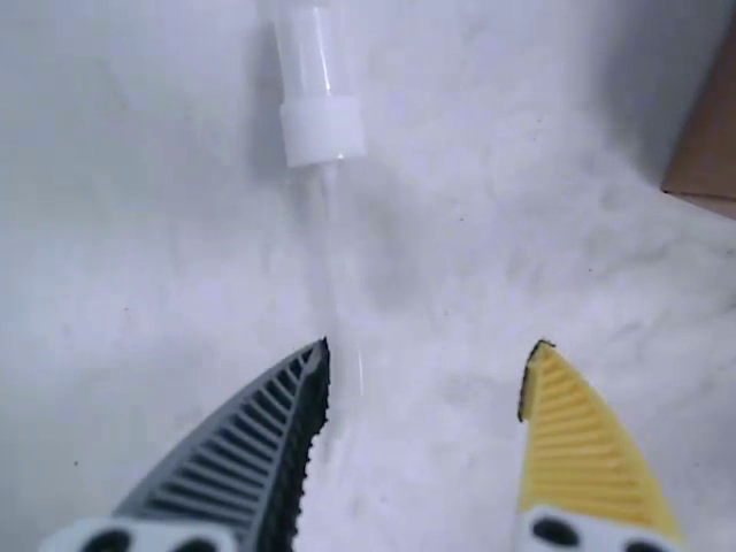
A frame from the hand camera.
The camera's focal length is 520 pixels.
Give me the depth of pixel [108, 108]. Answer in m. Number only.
0.149

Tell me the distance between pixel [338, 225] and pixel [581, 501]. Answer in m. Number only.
0.105

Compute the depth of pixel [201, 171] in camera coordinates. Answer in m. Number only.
0.154

